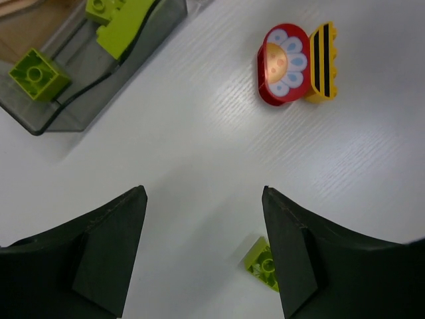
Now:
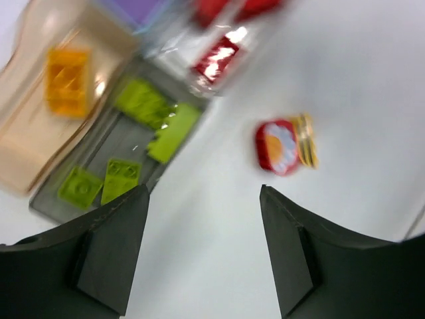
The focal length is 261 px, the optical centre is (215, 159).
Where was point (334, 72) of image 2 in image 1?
out of view
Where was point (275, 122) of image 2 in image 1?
[281, 26]
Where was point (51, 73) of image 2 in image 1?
out of view
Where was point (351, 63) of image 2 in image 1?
out of view
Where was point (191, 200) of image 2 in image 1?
[164, 121]
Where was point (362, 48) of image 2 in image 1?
out of view
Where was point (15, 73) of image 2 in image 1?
out of view
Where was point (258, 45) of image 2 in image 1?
out of view
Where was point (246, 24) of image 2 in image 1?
out of view
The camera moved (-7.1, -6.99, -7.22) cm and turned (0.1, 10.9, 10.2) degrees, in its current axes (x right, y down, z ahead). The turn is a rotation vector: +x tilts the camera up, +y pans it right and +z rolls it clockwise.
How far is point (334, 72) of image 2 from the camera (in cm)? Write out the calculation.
Match in image 1: out of view, so can't triangulate
Estimated depth ≈ 33.0 cm
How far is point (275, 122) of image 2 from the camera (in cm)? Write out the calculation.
Match in image 1: (281, 26)
Lens distortion: small
Without the rotation = (281, 26) rotated by (-0.1, -10.9, -10.2) degrees = (206, 24)
Disparity in y = 24 - 122 = -98 px
Pixels from centre = 24 - 159 = -135 px
Depth = (focal length * move down - pixels from centre * move ahead) / disparity = (261 * (-6.99) - (-135) * (-7.22)) / (-98) = (-1824.39 - 974.7) / (-98) = -2799.09 / (-98) = 28.6 cm
